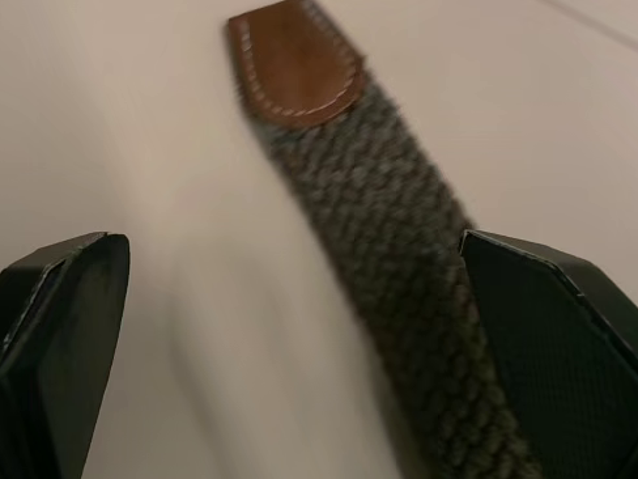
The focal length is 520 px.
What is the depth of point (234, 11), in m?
0.153
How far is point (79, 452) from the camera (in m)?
0.071
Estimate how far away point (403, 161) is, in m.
0.119
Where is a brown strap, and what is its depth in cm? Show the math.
Location: (301, 71)
Edges: (242, 81), (350, 46)
Apparent size = sqrt((350 - 242)^2 + (81 - 46)^2) = 114 px
True size ≈ 2.9 cm
Distance = focal length * true size / apparent size = 520 * 2.9 / 114 = 13.2 cm
